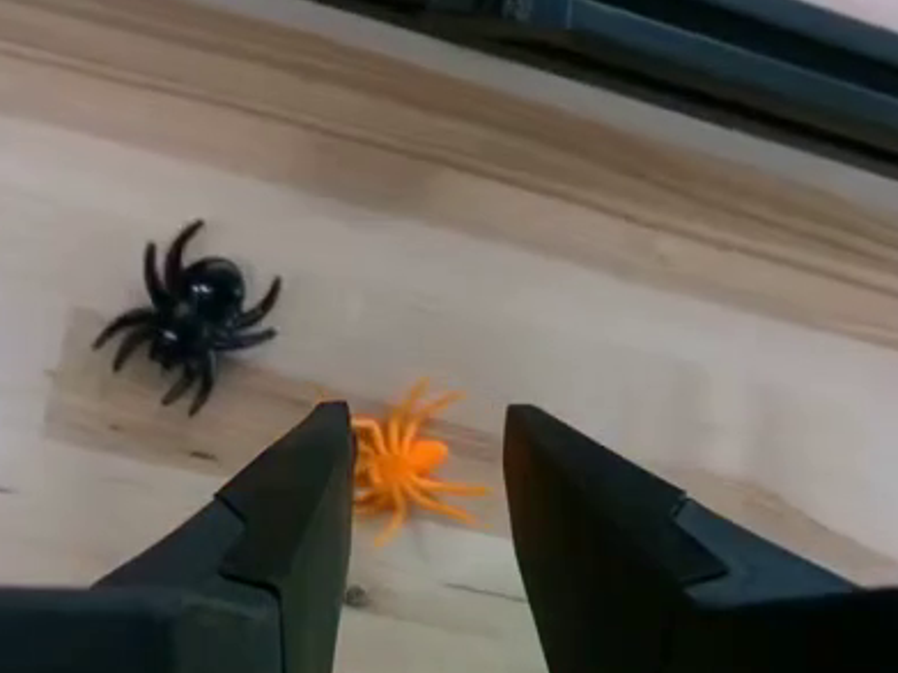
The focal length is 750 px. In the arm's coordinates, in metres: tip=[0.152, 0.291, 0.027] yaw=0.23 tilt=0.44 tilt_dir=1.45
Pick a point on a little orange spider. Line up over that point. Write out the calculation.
Little orange spider: at (409, 460)
Going straight down, the gripper lands at: (396, 424)
Offset right in the picture ≈ 0.002 m
Offset up in the picture ≈ -0.008 m
Picture right, in the arm's axes = (cos(yaw), sin(yaw)) = (cos(0.23), sin(0.23)) = (0.974, 0.228)
Picture up, in the arm's axes = (-sin(yaw), cos(yaw)) = (-0.228, 0.974)
Move = offset right × picture right + offset up × picture up = 0.002 × (0.974, 0.228) + (-0.008) × (-0.228, 0.974) = (0.004, -0.007) m
Target = tip + move = (0.152, 0.291) + (0.004, -0.007) = (0.156, 0.284) m
Length of the move = √(0.004² + (-0.007)²) = 0.008 m
Lined up already (within 0.02 m)? 0.008 < 0.02, so yes
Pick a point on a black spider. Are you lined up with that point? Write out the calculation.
Black spider: at (187, 320)
Going straight down, the gripper lands at: (396, 424)
Offset right in the picture ≈ -0.040 m
Offset up in the picture ≈ 0.020 m
Picture right, in the arm's axes = (cos(yaw), sin(yaw)) = (cos(0.23), sin(0.23)) = (0.974, 0.228)
Picture up, in the arm's axes = (-sin(yaw), cos(yaw)) = (-0.228, 0.974)
Move = offset right × picture right + offset up × picture up = -0.040 × (0.974, 0.228) + 0.020 × (-0.228, 0.974) = (-0.044, 0.010) m
Target = tip + move = (0.152, 0.291) + (-0.044, 0.010) = (0.108, 0.301) m
Length of the move = √((-0.044)² + 0.010²) = 0.045 m
Lined up (within 0.02 m)? 0.045 ≥ 0.02, so no
